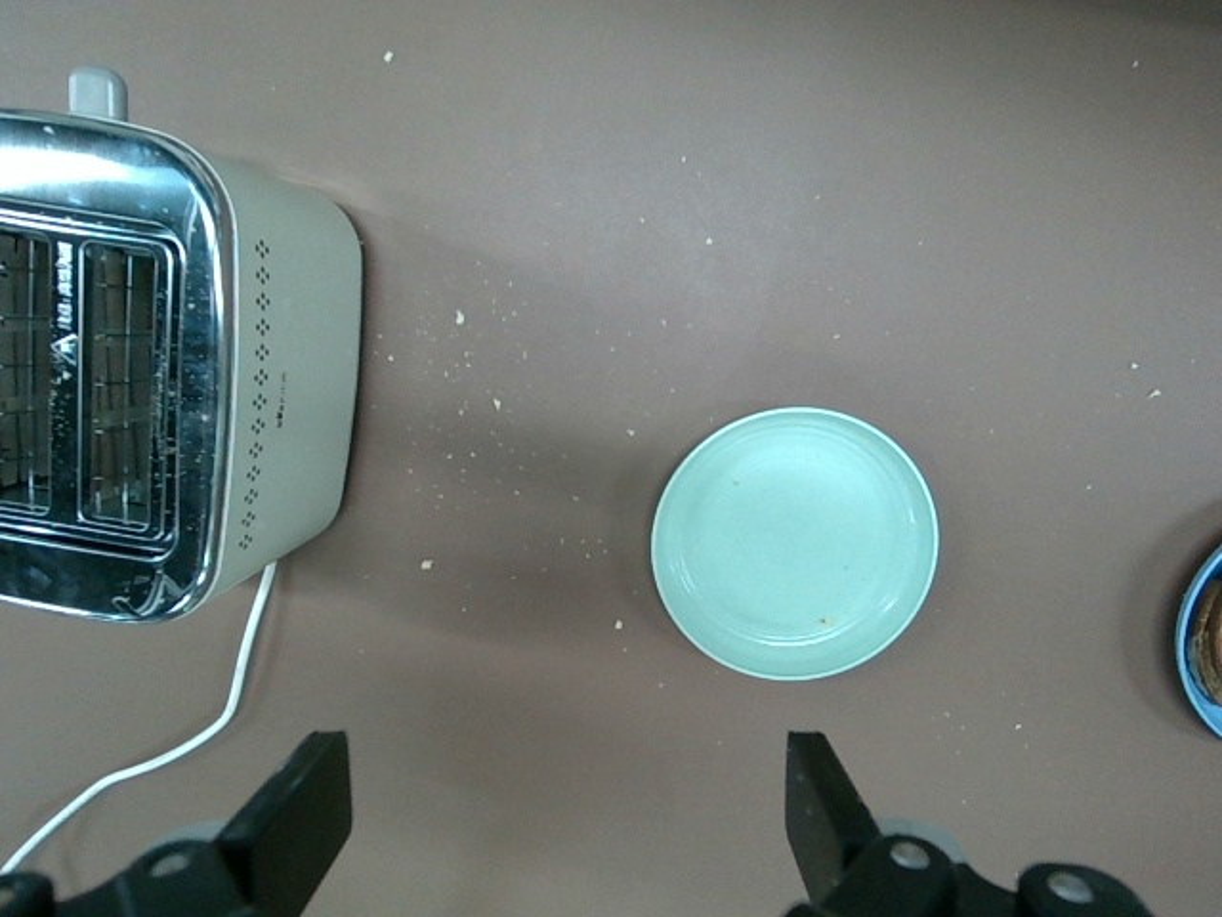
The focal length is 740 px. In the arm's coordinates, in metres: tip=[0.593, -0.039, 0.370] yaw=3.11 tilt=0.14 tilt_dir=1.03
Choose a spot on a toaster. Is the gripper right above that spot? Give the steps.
Toaster: at (180, 285)
Spot straight below the gripper: (640, 441)
Gap right in the image ~ -0.208 m
Gap up in the image ~ 0.108 m
Image right, in the arm's axes = (cos(yaw), sin(yaw)) = (cos(3.11), sin(3.11)) = (-1.000, 0.032)
Image up, in the arm's axes = (-sin(yaw), cos(yaw)) = (-0.032, -1.000)
Move = gap right * image right + gap up * image up = -0.208 * (-1.000, 0.032) + 0.108 * (-0.032, -1.000) = (0.205, -0.115) m
Goal = tip + move = (0.593, -0.039) + (0.205, -0.115) = (0.798, -0.154) m
Distance to move = sqrt(0.205**2 + (-0.115)**2) = 0.235 m
Lined up (within 0.02 m)? 0.235 >= 0.02, so no
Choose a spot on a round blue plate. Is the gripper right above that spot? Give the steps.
Round blue plate: at (795, 524)
Spot straight below the gripper: (640, 441)
Gap right in the image ~ 0.111 m
Gap up in the image ~ -0.061 m
Image right, in the arm's axes = (cos(yaw), sin(yaw)) = (cos(3.11), sin(3.11)) = (-1.000, 0.032)
Image up, in the arm's axes = (-sin(yaw), cos(yaw)) = (-0.032, -1.000)
Move = gap right * image right + gap up * image up = 0.111 * (-1.000, 0.032) + (-0.061) * (-0.032, -1.000) = (-0.109, 0.065) m
Goal = tip + move = (0.593, -0.039) + (-0.109, 0.065) = (0.484, 0.026) m
Distance to move = sqrt((-0.109)**2 + 0.065**2) = 0.127 m
Lined up (within 0.02 m)? 0.127 >= 0.02, so no
